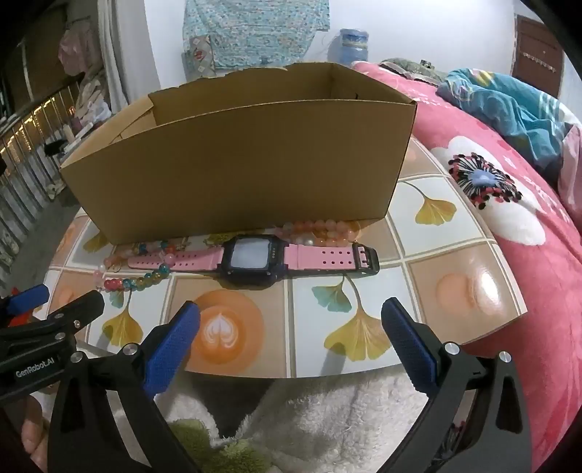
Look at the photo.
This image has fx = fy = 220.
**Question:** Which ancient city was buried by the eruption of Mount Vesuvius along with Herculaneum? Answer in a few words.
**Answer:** Pompeii

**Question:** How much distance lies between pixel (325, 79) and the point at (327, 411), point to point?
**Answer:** 39.2 centimeters

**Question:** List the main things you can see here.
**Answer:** Cardboard box, watch, beaded bracelets, tiled-pattern table, bedding, water bottle, gripper

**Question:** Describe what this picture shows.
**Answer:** A black gripper with blue pads reaches toward a small table holding an open cardboard box, a pink-strapped watch and some beaded bracelets, beside a bed with pink floral bedding.

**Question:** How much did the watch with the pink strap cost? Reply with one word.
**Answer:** Unknown

